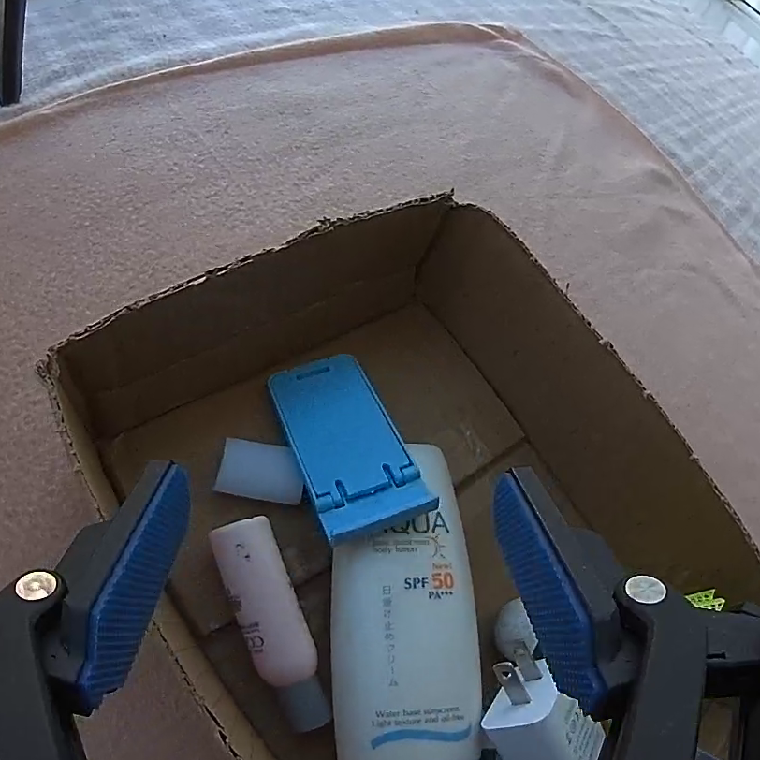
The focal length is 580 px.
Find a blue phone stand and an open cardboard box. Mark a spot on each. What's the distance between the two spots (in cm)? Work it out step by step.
Blue phone stand: at (346, 448), depth ~ 19.0 cm
Open cardboard box: at (300, 307), depth ~ 21.5 cm
Difference across the image ~ 5.1 cm
Depth difference = 21.5 - 19.0 = 2.5 cm
Straight-line distance = sqrt(difference across the image**2 + depth difference**2) = sqrt(5.1**2 + 2.5**2) = 5.7 cm
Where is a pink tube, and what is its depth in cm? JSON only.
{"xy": [258, 606], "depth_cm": 15.6}
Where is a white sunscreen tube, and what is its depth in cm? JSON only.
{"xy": [405, 645], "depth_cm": 15.1}
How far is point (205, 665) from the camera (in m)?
0.148
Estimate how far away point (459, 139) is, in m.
0.349
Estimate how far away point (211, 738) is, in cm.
14.9
